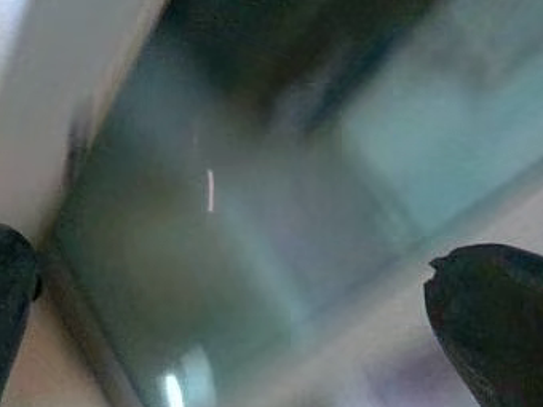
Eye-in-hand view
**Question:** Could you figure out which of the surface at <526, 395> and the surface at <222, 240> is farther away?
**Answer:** The surface at <222, 240> is further away.

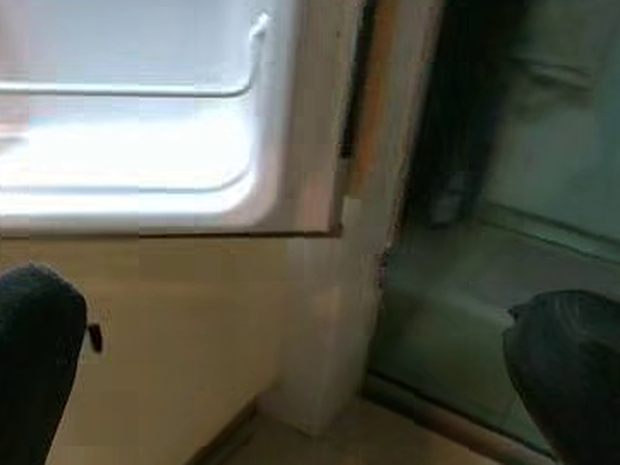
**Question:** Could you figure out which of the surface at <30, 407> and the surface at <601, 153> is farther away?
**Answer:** The surface at <601, 153> is further away.

